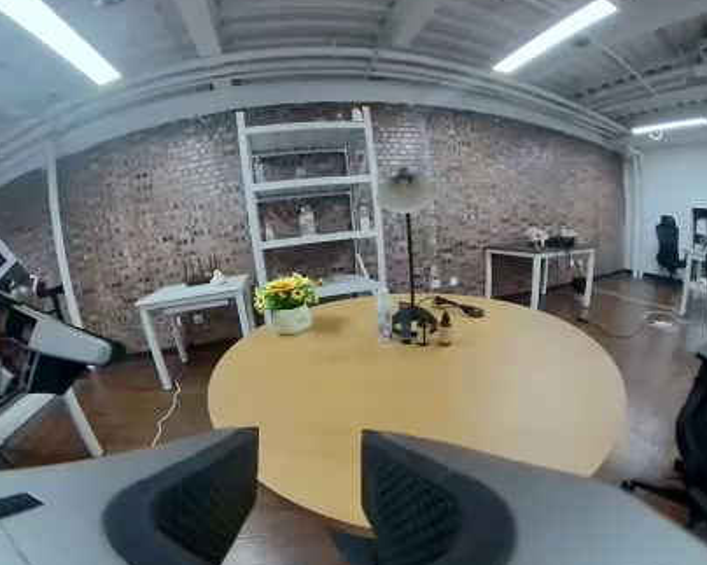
**If you measured from the camera, how much farther would the spot at x=308, y=289 be than the spot at x=506, y=399 (m)? A rough figure will do.**
0.4 meters

**Find which of the spot at x=319, y=240 and the spot at x=350, y=256 lies farther from the camera.**
the spot at x=350, y=256

**What depth does the camera see the spot at x=354, y=494 at (m)? A rough figure will do.**
0.3 meters

**Along the viewing direction, how far away is the spot at x=398, y=275 (m)? A rough figure will do.**
2.9 meters

**How far is the spot at x=307, y=263 located from the spot at x=398, y=275 (m)? A rough figure will do.**
1.0 meters

**Range to the spot at x=307, y=263 (m)? A rough figure will do.**
2.7 meters

